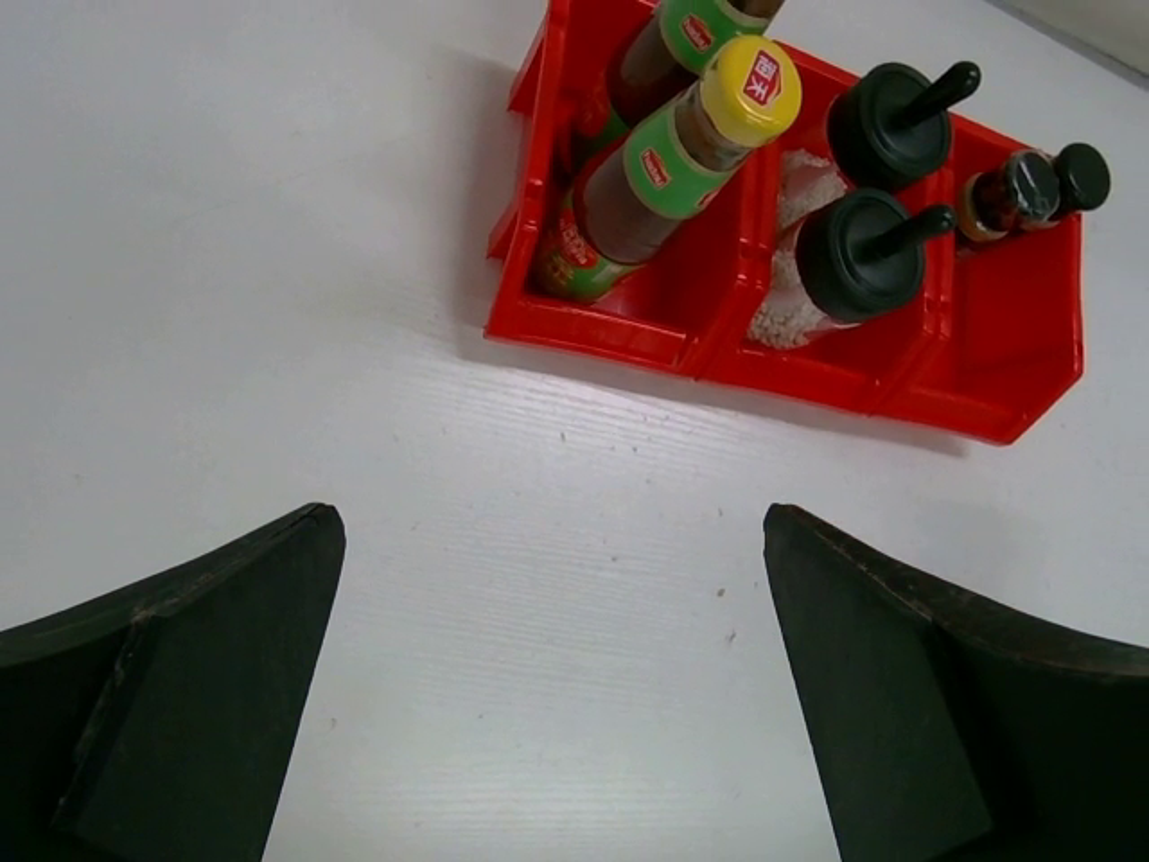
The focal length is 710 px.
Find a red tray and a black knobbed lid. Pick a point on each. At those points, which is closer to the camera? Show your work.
Red tray: pixel (982, 354), depth ≈ 48.3 cm
Black knobbed lid: pixel (891, 133), depth ≈ 35.1 cm
Compare the depths: 35.1 < 48.3
Closer to the camera: black knobbed lid
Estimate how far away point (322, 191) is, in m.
0.355
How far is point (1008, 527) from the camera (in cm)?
49.5
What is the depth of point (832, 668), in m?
0.113
